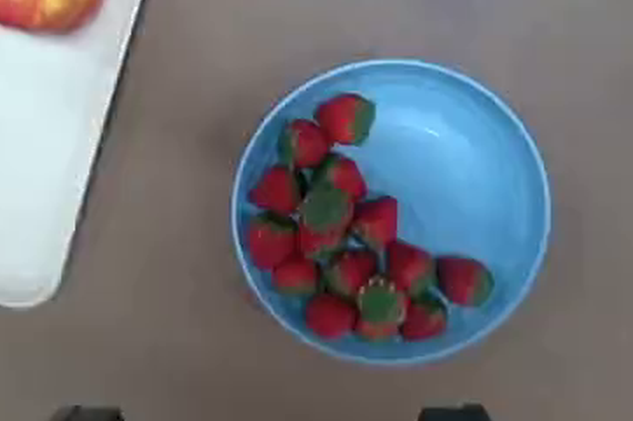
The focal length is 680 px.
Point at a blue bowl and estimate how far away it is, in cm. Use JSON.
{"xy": [446, 149], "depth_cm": 43.2}
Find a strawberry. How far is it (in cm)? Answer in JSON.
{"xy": [345, 116], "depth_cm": 40.4}
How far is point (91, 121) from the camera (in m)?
0.44
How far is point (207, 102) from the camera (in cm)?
43.8
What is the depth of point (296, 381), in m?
0.48
